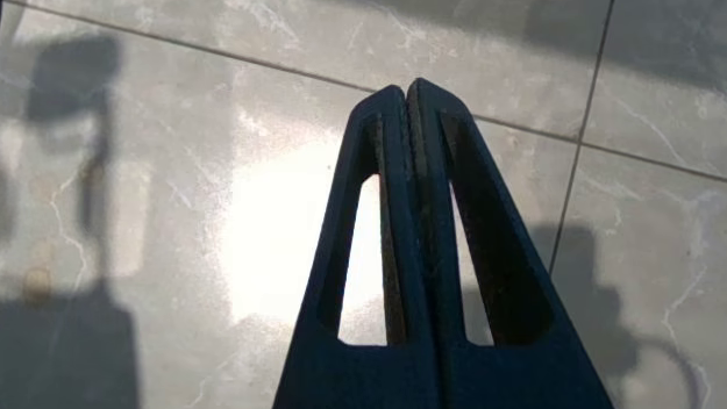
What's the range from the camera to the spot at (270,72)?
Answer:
653 mm.
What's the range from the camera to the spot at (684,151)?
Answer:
628 mm.
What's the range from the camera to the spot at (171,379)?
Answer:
643 mm.
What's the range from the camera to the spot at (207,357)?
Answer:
643 mm.
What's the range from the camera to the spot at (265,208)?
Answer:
647 mm.
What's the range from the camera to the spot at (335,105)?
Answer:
638 mm.
